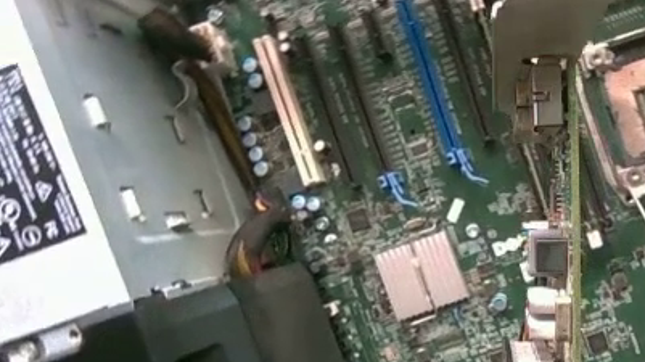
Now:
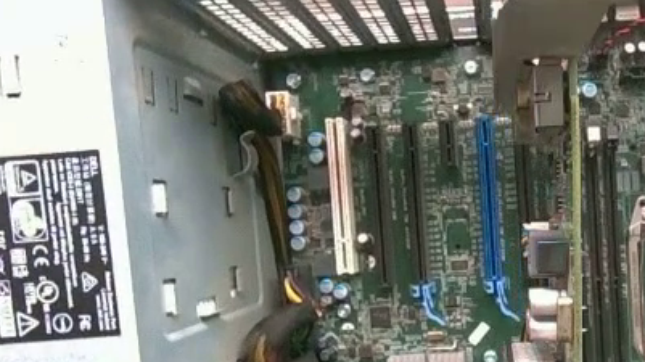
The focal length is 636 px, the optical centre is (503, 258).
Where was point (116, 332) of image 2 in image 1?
[82, 230]
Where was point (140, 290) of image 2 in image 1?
[97, 192]
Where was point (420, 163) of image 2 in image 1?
[355, 61]
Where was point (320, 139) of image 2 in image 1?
[255, 63]
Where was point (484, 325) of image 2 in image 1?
[459, 201]
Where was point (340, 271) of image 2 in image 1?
[306, 181]
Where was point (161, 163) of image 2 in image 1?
[89, 79]
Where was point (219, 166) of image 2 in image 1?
[158, 96]
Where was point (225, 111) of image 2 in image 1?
[152, 47]
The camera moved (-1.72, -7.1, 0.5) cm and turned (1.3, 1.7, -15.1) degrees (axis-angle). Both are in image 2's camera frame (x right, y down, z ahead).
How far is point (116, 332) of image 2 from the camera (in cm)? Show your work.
Match in image 1: (82, 230)
Lens distortion: small
Corrected for the turn = (82, 230) rotated by (-1.3, -1.7, 15.1) degrees = (76, 131)
Parallax in y = 131 − 332 = -201 px
Pixels from centre = 131 − 258 = -127 px
Depth = (focal length × move down − pixels from centre × move ahead) ÷ parallax = (636 × (-7.1) − (-127) × 0.5) ÷ (-201) = (-4515.6 − (-63.5)) ÷ (-201) = -4452.1 ÷ (-201) = 22.1 cm
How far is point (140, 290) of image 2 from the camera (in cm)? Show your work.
Match in image 1: (97, 192)
Lens distortion: small
Corrected for the turn = (97, 192) rotated by (-1.3, -1.7, 15.1) degrees = (102, 98)
Parallax in y = 98 − 290 = -192 px
Pixels from centre = 98 − 258 = -160 px
Depth = (focal length × move down − pixels from centre × move ahead) ÷ parallax = (636 × (-7.1) − (-160) × 0.5) ÷ (-192) = (-4515.6 − (-80)) ÷ (-192) = -4435.6 ÷ (-192) = 23.1 cm
